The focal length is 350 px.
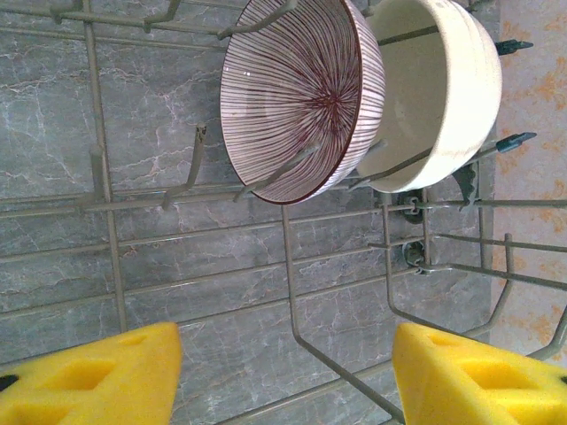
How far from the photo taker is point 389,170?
0.229m

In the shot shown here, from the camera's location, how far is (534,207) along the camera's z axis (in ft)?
1.361

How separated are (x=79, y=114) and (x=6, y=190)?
61 millimetres

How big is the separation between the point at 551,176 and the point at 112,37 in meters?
0.463

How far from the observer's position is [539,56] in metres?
0.417

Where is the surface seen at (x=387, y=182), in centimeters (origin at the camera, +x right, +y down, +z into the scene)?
(6.5, -1.7, 22.3)

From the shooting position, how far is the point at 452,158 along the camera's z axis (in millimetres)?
183

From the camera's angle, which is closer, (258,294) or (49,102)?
(49,102)

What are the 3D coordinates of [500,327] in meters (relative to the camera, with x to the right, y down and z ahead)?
(0.276, 0.152, 0.443)

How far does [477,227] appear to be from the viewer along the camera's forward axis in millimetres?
380

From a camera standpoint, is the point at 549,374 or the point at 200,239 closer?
the point at 549,374

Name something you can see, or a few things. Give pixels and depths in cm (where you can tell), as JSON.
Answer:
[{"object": "wire tine", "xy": [293, 302]}, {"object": "cream bowl", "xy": [438, 88], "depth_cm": 21.6}, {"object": "pinkish striped bowl", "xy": [297, 98], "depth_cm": 21.8}, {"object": "dish rack", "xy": [107, 177], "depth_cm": 22.4}]

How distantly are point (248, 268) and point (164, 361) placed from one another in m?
0.183

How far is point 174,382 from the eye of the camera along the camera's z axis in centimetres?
8.9

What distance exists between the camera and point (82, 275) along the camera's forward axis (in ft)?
0.715

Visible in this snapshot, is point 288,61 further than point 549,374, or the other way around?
point 288,61

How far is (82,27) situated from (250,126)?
124 millimetres

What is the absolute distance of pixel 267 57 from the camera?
209 mm
